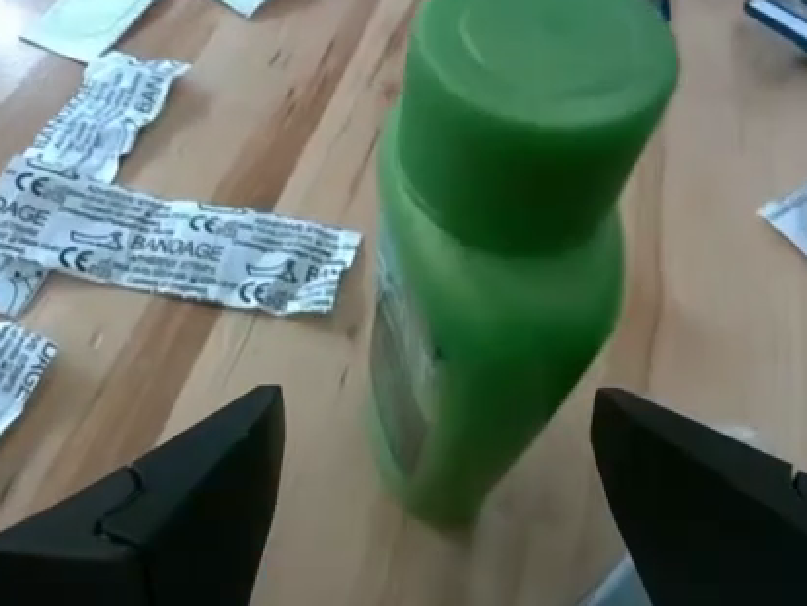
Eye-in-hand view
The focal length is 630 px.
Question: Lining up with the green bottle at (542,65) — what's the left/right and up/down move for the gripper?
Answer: 0 cm right; 6 cm up

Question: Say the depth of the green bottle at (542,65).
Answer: About 5 cm

